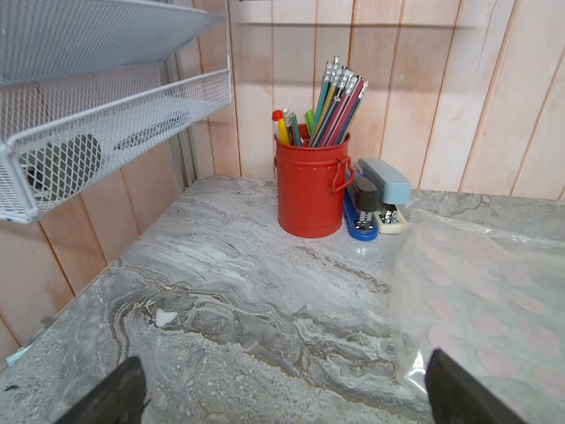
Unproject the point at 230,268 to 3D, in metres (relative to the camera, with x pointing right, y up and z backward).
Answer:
(-0.058, -0.058, -0.320)

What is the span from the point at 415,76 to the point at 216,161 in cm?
34.5

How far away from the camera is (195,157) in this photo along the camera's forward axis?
1.702 ft

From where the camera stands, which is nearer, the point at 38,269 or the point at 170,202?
the point at 38,269

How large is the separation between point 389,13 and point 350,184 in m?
0.224

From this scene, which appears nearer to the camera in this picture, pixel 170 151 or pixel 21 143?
pixel 21 143

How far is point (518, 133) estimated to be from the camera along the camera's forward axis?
0.411 metres

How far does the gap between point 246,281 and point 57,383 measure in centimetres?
16.4

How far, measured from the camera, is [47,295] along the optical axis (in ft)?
1.061

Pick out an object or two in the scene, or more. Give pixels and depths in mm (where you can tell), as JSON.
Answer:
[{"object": "red pencil cup", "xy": [311, 188], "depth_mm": 329}, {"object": "white wire rack", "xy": [18, 118]}]

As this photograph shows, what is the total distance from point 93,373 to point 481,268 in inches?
14.85

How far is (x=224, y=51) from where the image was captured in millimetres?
429

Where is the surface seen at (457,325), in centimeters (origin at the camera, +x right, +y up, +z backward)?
(15.4, -9.3, -25.2)

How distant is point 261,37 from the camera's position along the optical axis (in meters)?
0.413

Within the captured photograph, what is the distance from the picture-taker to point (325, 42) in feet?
1.321

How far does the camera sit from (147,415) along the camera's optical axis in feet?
0.666

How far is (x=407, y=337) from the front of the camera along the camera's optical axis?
0.245 metres

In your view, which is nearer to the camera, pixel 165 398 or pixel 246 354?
pixel 165 398
